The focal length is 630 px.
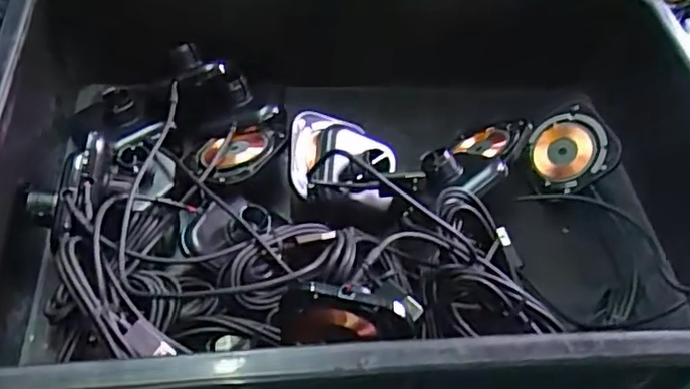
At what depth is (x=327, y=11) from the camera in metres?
0.420

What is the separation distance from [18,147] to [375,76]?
0.803 feet

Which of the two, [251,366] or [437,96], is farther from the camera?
[437,96]

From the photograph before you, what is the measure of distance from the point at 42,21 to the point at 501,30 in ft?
1.019

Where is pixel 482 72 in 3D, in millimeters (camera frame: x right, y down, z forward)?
(104, -92, 474)

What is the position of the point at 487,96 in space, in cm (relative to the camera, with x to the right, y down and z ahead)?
(11.2, -7.6, 49.2)

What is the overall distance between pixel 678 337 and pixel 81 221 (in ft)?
0.897

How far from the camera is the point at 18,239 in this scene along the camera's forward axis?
329 millimetres

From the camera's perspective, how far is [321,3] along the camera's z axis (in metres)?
0.414

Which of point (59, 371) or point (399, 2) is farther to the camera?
point (399, 2)

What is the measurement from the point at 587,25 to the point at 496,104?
0.090 meters

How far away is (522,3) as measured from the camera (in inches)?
16.65

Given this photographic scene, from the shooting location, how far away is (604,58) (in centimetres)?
46.1

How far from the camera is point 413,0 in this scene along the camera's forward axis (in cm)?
41.9

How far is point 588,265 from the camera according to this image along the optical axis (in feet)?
1.299

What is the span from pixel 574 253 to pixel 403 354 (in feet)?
0.645

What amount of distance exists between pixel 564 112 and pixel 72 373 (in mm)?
337

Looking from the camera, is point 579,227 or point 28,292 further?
point 579,227

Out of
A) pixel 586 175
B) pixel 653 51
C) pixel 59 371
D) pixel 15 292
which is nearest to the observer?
pixel 59 371

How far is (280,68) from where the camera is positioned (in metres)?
0.450

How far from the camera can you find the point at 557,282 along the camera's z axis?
0.398m

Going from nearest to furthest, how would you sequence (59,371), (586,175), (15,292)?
1. (59,371)
2. (15,292)
3. (586,175)

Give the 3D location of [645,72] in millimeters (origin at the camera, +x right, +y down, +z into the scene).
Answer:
(225, -91, 470)
